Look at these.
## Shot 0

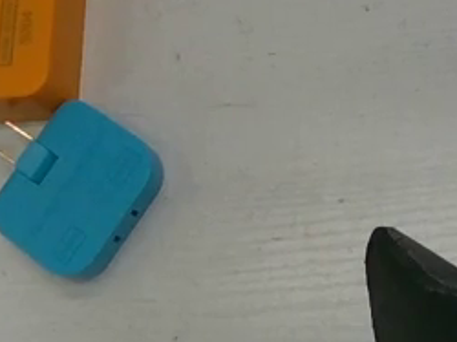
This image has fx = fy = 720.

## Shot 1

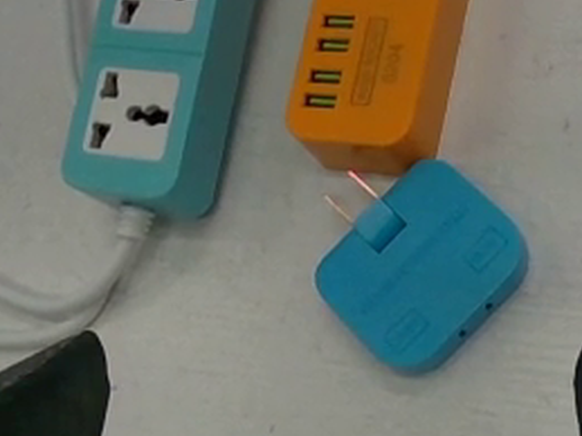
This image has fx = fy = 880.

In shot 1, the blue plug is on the right.
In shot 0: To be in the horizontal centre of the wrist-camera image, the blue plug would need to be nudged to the right.
